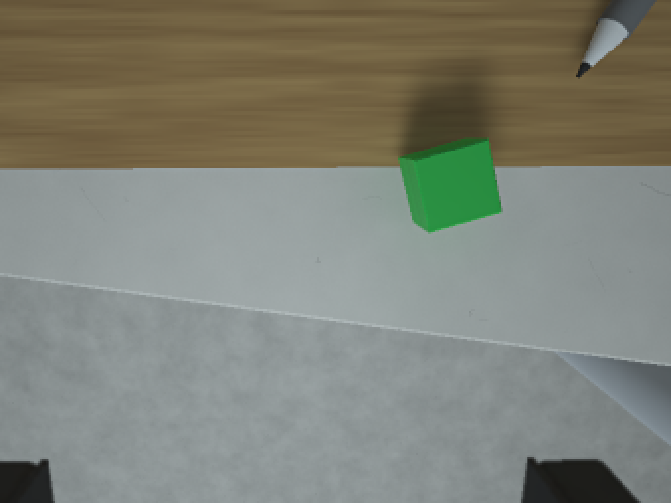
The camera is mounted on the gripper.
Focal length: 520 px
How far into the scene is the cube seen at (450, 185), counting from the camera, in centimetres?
Its depth is about 21.8cm.
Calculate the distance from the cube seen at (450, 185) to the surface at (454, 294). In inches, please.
It comes to 2.6in.
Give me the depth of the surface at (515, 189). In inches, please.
Approximately 10.0in.
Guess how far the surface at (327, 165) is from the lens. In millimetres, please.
Estimated at 243mm.
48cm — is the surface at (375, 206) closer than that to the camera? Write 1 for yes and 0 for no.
1
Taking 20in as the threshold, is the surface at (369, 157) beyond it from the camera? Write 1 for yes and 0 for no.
0
